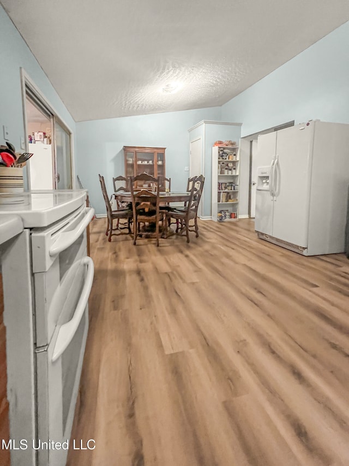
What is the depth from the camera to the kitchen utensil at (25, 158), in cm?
141.5
